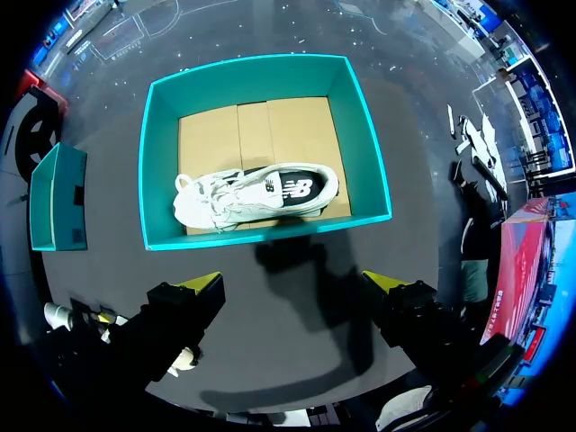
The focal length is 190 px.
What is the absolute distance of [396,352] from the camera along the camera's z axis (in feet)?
1.265

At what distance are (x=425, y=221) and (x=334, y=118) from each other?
35.1cm

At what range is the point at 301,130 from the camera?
387 mm

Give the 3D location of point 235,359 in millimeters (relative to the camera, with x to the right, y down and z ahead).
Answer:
(-139, 372, 342)

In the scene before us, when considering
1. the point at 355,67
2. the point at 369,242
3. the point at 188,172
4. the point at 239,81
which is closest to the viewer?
the point at 239,81

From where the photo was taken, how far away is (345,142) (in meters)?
0.362

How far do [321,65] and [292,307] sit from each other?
19.31 inches

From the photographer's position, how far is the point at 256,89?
1.096ft

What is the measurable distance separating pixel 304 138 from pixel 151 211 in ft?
1.065

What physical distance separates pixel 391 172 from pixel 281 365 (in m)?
0.551

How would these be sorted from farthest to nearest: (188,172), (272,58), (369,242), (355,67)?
(355,67) → (369,242) → (188,172) → (272,58)

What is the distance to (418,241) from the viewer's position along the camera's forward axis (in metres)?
0.410

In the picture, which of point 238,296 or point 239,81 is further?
point 238,296

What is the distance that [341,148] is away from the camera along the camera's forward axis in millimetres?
382

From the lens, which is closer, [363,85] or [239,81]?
[239,81]

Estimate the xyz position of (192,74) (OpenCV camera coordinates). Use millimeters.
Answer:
(-177, -236, 242)

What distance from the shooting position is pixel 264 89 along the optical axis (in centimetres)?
33.9

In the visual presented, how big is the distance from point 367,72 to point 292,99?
0.904 ft

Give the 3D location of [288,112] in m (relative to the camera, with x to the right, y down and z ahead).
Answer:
(-0.008, -0.208, 0.385)

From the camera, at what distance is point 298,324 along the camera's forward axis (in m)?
0.366

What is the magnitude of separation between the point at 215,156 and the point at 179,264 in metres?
0.244

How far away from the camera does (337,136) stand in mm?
388

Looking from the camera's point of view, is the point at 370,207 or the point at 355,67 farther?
the point at 355,67
